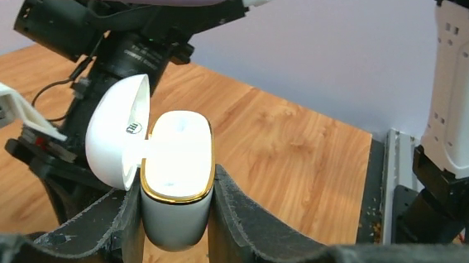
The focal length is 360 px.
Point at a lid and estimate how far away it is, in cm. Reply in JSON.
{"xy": [115, 135], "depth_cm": 10.0}
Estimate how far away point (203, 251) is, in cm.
41.4
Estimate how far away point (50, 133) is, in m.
0.255
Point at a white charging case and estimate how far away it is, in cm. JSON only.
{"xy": [171, 154], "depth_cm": 11.6}
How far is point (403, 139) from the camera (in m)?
0.726
